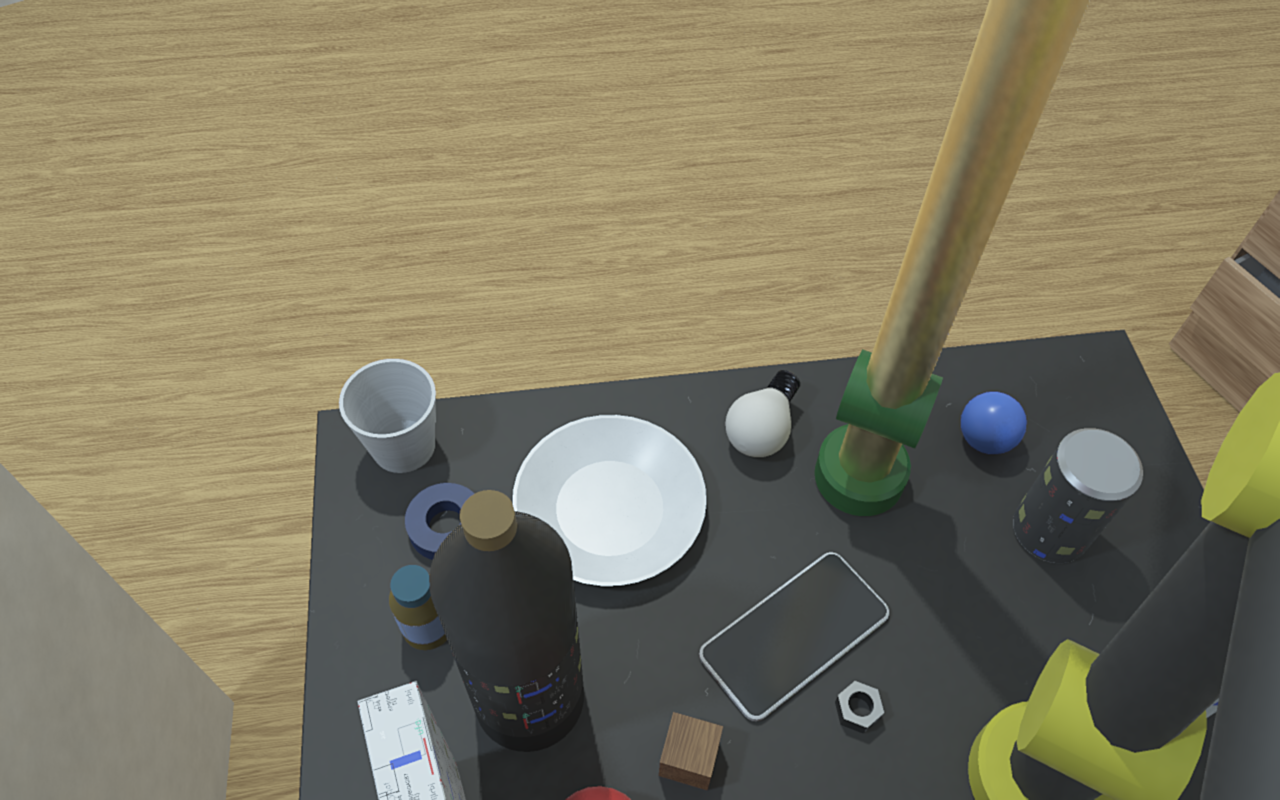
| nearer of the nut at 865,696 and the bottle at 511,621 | bottle |
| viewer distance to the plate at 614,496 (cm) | 93 |
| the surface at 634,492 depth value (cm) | 93 |
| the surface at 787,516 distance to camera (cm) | 93 |
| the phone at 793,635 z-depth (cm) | 85 |
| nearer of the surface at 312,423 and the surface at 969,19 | surface at 312,423 |
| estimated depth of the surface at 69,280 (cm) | 207 |
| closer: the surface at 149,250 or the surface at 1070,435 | surface at 1070,435 |
